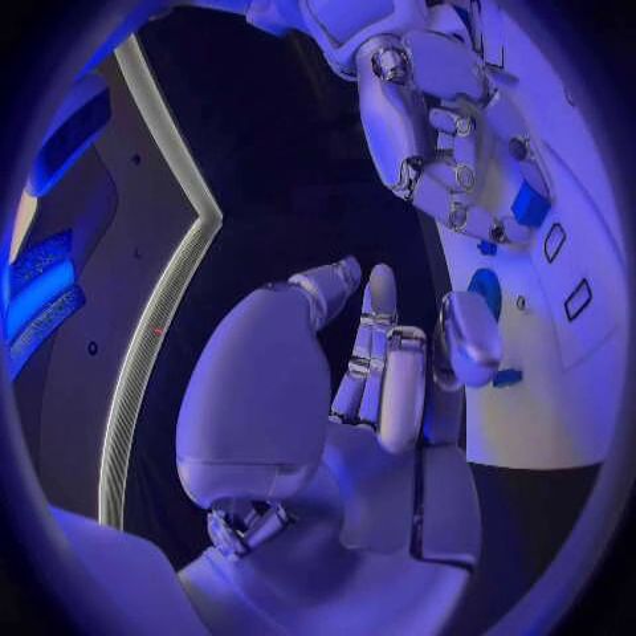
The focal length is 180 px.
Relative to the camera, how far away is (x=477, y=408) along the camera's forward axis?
16.9 centimetres
